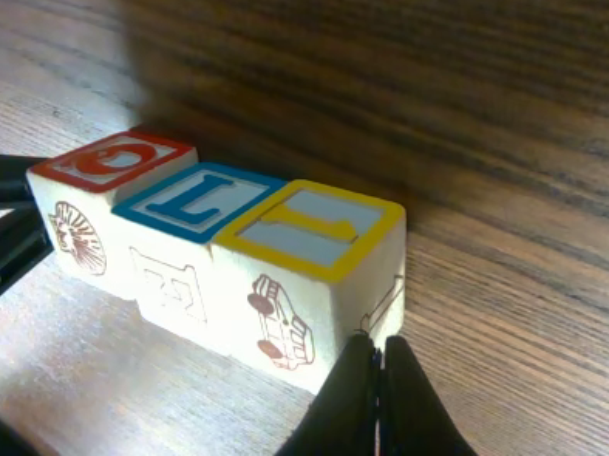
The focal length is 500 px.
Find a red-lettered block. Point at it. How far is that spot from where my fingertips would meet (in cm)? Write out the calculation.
Where the fingertips would meet: at (374, 360), depth ~ 9.5 cm
Red-lettered block: at (93, 176), depth ~ 11.6 cm
Forward = object depth - fingertip depth = 11.6 - 9.5 = 2.1 cm
Right of the fingertips ~ -6.6 cm
Down from the fingertips ~ -3.5 cm
Total distance = sqrt(forward**2 + right**2 + down**2) = sqrt(2.1**2 + (-6.6)**2 + (-3.5)**2) = 7.8 cm
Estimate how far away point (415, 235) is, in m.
0.111
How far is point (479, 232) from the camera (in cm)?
10.2
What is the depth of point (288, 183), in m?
0.118
